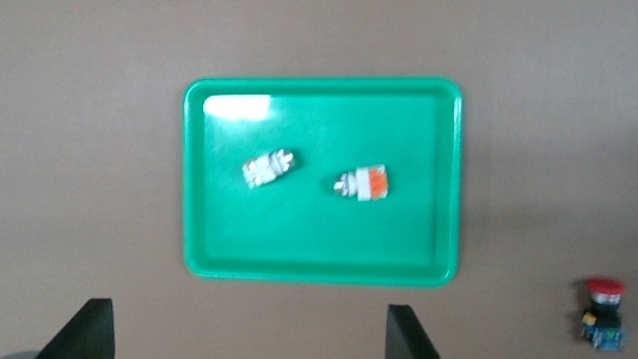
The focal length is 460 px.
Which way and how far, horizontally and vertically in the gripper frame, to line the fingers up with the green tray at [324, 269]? right: 6.6 cm; down: 11.8 cm
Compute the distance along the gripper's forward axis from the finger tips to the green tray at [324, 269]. around 41.3 cm
